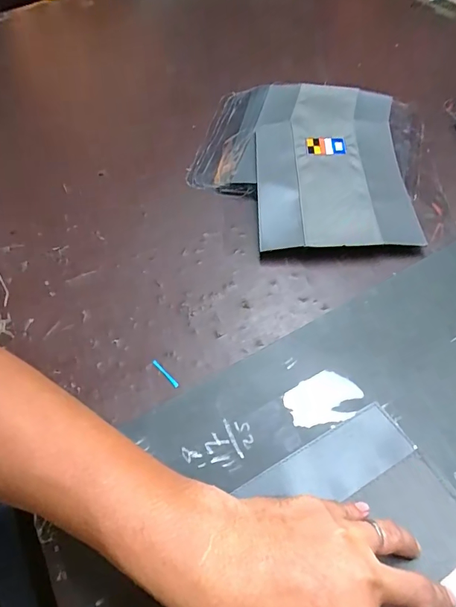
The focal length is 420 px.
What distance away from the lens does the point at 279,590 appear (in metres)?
0.210

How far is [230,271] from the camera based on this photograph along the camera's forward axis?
18.11 inches

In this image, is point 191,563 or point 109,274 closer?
point 191,563

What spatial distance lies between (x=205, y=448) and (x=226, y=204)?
0.291 m

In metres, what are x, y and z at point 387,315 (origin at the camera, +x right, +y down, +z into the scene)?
(0.156, 0.012, 0.414)

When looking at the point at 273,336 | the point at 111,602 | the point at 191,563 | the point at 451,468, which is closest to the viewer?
the point at 191,563

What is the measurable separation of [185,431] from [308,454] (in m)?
0.104

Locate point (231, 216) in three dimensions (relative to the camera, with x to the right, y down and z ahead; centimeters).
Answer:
(0.4, -10.3, 50.1)

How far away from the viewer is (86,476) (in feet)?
0.753

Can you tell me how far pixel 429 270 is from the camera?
1.446 feet

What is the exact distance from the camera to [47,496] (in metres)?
0.229

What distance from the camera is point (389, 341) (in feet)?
1.306

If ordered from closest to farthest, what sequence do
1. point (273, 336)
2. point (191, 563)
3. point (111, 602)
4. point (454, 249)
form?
point (191, 563)
point (111, 602)
point (273, 336)
point (454, 249)

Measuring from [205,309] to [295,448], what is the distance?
0.163 meters

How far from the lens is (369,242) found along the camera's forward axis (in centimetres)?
43.9

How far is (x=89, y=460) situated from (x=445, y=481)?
0.865 feet

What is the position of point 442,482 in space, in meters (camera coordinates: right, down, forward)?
(0.163, 0.137, 0.323)

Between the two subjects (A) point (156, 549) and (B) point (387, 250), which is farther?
(B) point (387, 250)

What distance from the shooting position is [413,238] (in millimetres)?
451

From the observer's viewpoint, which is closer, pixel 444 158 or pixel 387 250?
pixel 387 250

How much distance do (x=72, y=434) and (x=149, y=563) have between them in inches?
3.25

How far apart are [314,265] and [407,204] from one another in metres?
0.139

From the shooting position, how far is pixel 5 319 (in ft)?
1.469
